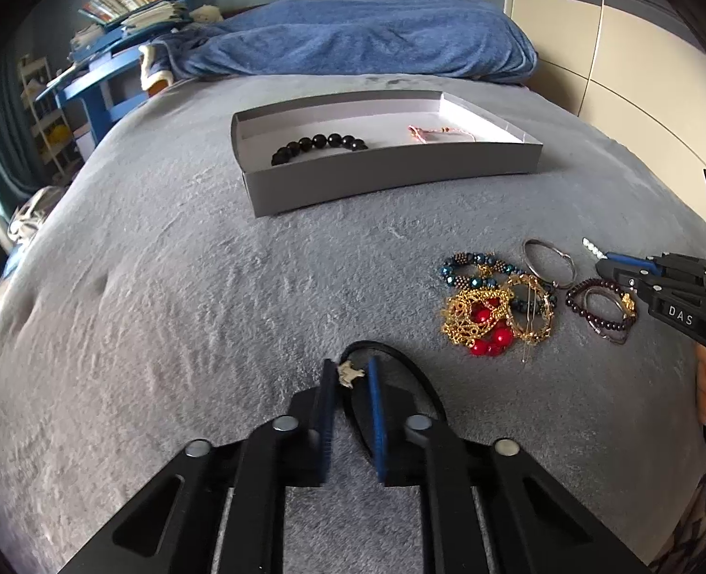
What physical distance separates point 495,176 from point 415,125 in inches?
5.27

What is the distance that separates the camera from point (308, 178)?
0.586ft

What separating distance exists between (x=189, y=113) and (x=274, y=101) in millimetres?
188

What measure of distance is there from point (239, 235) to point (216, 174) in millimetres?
109

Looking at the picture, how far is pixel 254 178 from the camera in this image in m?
0.164

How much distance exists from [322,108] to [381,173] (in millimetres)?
187

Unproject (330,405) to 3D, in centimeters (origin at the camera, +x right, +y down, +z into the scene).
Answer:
(-0.7, 3.7, 8.5)

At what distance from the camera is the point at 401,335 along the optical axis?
133 mm

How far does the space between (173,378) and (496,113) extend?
61.1cm

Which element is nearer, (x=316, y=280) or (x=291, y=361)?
(x=291, y=361)

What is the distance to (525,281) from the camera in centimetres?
13.8

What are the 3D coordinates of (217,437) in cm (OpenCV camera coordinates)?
(-5.6, 6.2, 9.8)

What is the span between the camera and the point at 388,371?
121 mm

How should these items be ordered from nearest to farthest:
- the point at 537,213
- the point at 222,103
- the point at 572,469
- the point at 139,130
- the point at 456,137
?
the point at 572,469
the point at 537,213
the point at 456,137
the point at 139,130
the point at 222,103

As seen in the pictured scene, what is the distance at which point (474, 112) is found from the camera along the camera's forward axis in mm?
305

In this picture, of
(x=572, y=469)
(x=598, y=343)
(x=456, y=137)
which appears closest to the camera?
(x=572, y=469)

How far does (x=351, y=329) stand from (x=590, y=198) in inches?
12.65

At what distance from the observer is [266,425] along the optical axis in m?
0.071

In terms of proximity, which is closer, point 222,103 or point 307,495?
point 307,495

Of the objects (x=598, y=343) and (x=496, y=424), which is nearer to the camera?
(x=496, y=424)

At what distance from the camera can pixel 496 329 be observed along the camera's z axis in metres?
0.127

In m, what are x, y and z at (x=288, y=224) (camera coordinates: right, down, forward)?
(-0.043, -0.041, 0.185)

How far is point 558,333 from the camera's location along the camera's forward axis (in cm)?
13.1
